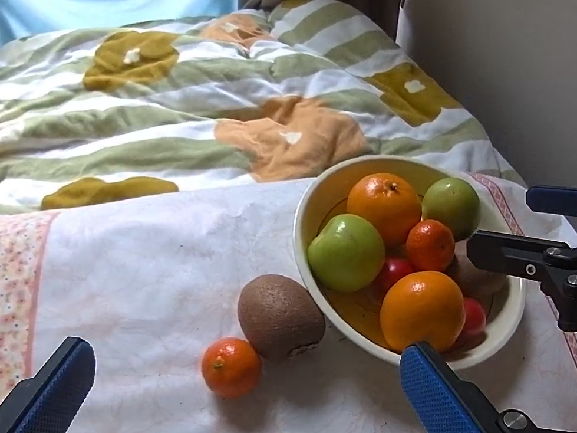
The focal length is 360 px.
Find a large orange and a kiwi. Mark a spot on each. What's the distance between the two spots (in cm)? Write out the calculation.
Large orange: at (422, 307), depth ≈ 19.9 cm
Kiwi: at (281, 320), depth ≈ 21.2 cm
Offset across the image ≈ 8.6 cm
Depth offset = 21.2 − 19.9 = 1.3 cm
Straight-line distance = √(offset across the image² + depth offset²) = √(8.6² + 1.3²) = 8.7 cm
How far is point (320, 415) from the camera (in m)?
0.211
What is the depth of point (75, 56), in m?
0.827
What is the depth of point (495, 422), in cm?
6.1
